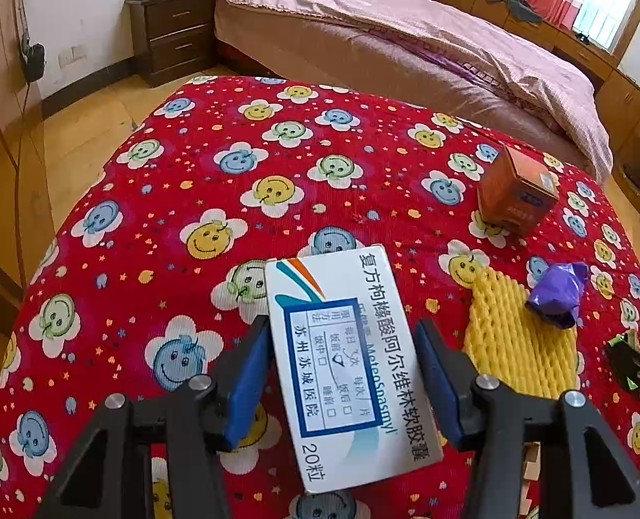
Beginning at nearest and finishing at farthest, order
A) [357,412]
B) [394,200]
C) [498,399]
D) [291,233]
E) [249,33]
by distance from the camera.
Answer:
[498,399] < [357,412] < [291,233] < [394,200] < [249,33]

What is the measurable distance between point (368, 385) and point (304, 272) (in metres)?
0.048

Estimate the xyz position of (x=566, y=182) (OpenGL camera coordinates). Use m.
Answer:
(0.295, 0.090, -0.277)

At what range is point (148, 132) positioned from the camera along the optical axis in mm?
228

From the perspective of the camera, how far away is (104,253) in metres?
0.158

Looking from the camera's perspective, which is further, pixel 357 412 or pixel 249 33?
pixel 249 33

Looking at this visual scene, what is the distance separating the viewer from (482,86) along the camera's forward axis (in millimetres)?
688

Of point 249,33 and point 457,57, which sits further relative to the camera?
point 249,33

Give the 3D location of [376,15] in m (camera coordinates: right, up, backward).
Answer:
(0.180, 0.855, -0.826)

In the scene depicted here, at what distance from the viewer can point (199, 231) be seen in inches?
6.94

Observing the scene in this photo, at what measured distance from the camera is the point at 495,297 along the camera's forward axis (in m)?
0.155

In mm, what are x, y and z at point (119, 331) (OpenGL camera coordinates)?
(-107, -39, -136)

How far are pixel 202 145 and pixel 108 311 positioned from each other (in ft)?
0.481

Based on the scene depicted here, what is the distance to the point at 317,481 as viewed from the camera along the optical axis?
0.264 ft

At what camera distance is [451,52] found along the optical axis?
0.711m

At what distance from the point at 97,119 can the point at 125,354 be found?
5.217ft

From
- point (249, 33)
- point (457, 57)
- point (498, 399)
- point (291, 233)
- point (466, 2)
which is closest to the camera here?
point (498, 399)

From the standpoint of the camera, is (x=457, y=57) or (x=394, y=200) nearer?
(x=394, y=200)

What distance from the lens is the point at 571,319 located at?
0.422 feet

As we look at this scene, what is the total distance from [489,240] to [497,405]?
6.48 inches

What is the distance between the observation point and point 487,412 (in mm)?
64

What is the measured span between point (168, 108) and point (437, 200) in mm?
261

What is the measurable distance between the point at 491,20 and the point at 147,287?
3396mm
